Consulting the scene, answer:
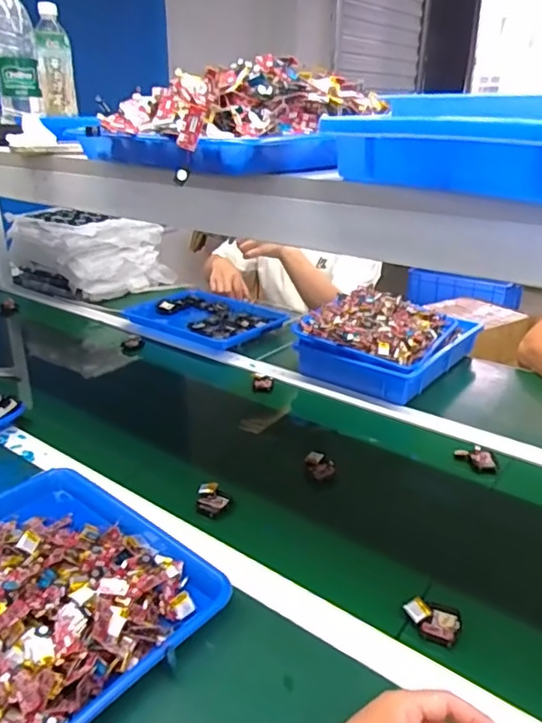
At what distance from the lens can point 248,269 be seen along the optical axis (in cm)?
150.0

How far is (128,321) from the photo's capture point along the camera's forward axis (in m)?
1.263

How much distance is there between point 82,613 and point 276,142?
439mm

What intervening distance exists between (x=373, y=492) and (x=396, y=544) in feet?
0.444

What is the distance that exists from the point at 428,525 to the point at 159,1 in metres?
2.124

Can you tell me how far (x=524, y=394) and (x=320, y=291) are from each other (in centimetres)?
46.3

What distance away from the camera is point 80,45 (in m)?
1.893

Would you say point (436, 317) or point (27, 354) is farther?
point (27, 354)

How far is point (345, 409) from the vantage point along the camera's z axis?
1037 millimetres

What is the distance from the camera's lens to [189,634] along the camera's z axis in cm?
51.7

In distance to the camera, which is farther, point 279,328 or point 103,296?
point 103,296

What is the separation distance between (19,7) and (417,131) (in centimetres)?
75.5

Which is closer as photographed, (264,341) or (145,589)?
(145,589)

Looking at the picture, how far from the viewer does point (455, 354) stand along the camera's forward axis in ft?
3.460

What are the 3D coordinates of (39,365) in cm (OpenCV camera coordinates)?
(-68.1, 1.2, 166.9)

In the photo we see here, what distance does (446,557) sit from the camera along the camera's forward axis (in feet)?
4.371

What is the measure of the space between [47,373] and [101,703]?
142.2 cm

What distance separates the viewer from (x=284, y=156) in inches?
17.15

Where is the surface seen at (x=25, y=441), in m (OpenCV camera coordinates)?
(-0.365, 0.119, 0.842)

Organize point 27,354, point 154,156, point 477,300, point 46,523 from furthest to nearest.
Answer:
point 477,300, point 27,354, point 46,523, point 154,156

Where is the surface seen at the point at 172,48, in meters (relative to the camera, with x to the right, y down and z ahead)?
(-0.404, -1.284, 2.327)

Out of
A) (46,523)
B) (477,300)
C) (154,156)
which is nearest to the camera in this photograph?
(154,156)

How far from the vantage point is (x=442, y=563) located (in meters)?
1.335
